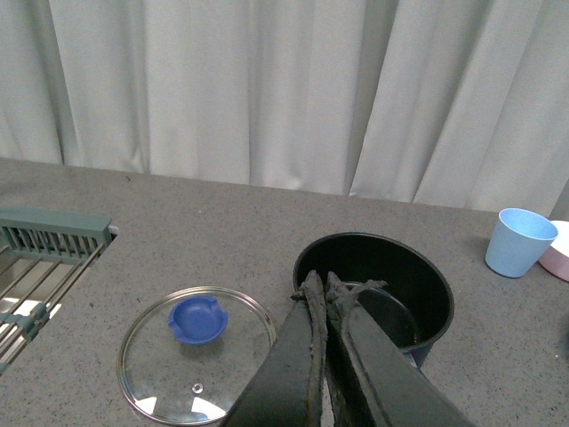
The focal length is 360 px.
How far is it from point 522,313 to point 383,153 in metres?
0.32

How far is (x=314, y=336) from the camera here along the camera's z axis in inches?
2.88

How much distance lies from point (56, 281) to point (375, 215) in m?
0.54

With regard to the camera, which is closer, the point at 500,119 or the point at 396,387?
the point at 396,387

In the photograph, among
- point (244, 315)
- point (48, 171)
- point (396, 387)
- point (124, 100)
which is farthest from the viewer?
point (48, 171)

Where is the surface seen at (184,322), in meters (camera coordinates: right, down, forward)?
(-0.104, 0.107, 0.368)

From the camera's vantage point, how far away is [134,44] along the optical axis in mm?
591

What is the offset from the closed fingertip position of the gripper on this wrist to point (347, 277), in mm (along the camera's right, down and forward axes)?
(74, 58, 371)

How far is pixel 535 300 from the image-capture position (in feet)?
1.62

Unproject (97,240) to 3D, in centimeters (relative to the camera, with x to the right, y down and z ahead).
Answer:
(-30.0, 3.4, 56.7)

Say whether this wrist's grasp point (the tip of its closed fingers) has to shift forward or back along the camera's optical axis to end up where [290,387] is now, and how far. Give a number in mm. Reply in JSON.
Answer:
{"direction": "back", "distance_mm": 41}

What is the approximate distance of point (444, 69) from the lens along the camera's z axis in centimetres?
56.1

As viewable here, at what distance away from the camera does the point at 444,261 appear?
1.814 feet

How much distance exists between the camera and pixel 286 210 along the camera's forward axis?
2.104ft

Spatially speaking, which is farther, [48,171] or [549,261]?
[48,171]

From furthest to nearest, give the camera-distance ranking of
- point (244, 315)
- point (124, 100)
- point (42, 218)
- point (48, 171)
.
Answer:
1. point (48, 171)
2. point (124, 100)
3. point (42, 218)
4. point (244, 315)

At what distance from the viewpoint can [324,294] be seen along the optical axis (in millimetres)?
88

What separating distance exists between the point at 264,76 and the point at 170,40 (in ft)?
0.53

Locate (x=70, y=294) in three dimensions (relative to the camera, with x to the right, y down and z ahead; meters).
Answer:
(-0.273, 0.097, 0.451)

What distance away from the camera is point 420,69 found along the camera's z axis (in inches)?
21.67

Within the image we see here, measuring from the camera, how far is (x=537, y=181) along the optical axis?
2.093ft

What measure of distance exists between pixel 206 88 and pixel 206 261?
0.30 metres

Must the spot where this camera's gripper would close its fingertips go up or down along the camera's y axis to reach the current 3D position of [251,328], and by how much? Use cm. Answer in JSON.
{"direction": "down", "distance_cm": 11.1}

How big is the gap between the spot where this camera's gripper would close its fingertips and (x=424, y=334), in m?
0.35

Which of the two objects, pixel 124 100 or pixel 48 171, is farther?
pixel 48 171

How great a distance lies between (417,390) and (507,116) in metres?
0.67

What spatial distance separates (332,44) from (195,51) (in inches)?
8.69
